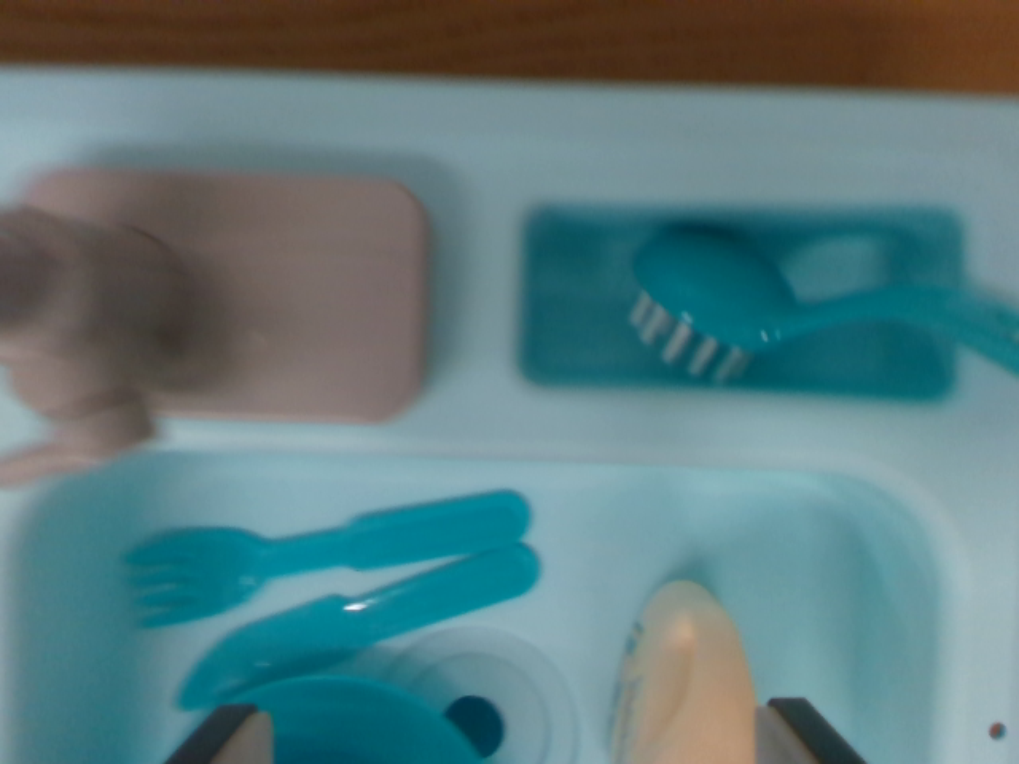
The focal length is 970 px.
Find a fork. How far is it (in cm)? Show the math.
Location: (193, 573)
Edge pixels: (132, 587), (520, 495)
Size in pixels = √((520 − 132)² + (587 − 495)²) = 399 px
True size ≈ 10.7 cm
Depth = focal length × true size / size in pixels = 970 × 10.7 / 399 = 26.0 cm
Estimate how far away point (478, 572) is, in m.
0.27
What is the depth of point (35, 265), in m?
0.14
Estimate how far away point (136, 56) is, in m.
0.30
